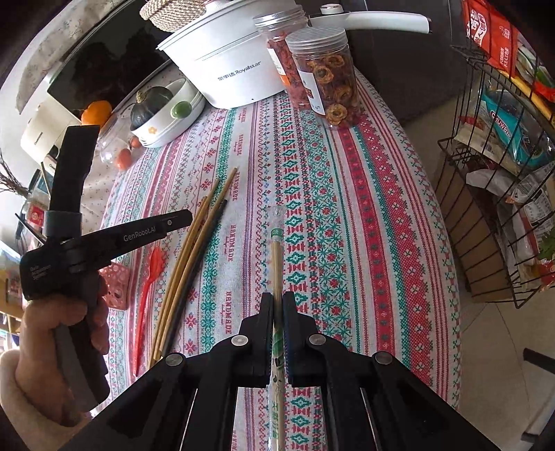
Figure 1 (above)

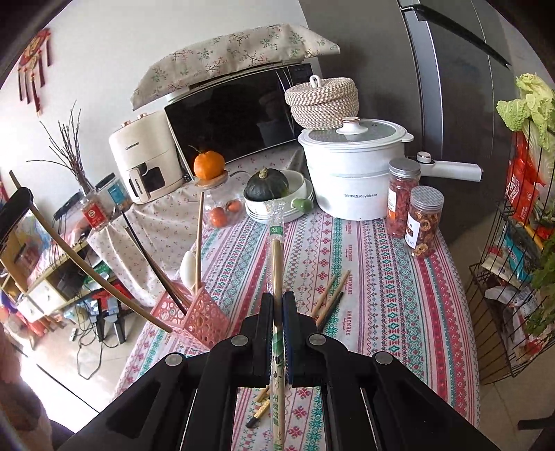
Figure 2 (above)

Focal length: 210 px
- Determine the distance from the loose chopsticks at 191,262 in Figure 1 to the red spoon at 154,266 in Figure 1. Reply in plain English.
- The loose chopsticks at 191,262 in Figure 1 and the red spoon at 154,266 in Figure 1 sit about 66 millimetres from each other.
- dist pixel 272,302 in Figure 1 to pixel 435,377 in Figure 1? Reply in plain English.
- The estimated distance from pixel 435,377 in Figure 1 to pixel 272,302 in Figure 1 is 137 millimetres.
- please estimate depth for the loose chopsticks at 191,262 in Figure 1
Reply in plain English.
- Along the camera's viewing axis, the loose chopsticks at 191,262 in Figure 1 is 219 millimetres out.
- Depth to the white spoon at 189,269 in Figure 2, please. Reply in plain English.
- The white spoon at 189,269 in Figure 2 appears at a camera distance of 273 millimetres.
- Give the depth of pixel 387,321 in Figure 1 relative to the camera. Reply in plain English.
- Looking through the camera, pixel 387,321 in Figure 1 is about 136 millimetres away.
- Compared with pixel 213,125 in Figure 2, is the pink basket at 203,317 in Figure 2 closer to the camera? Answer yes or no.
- Yes
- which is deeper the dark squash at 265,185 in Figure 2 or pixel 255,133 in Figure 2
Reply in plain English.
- As for the dark squash at 265,185 in Figure 2 and pixel 255,133 in Figure 2, the farther away is pixel 255,133 in Figure 2.
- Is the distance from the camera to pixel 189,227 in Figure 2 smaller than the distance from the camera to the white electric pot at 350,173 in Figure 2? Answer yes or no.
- No
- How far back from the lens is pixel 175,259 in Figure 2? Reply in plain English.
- In camera coordinates, pixel 175,259 in Figure 2 has a depth of 744 millimetres.
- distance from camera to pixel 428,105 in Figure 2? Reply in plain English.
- Relative to the camera, pixel 428,105 in Figure 2 sits at a depth of 340 millimetres.
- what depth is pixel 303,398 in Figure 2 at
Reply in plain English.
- Along the camera's viewing axis, pixel 303,398 in Figure 2 is 218 millimetres out.
